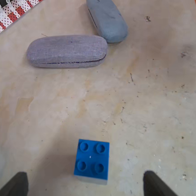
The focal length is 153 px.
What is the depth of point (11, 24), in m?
0.421
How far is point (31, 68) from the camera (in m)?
0.320
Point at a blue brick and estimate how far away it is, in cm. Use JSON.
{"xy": [92, 159], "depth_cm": 14.4}
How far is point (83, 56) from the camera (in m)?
0.277
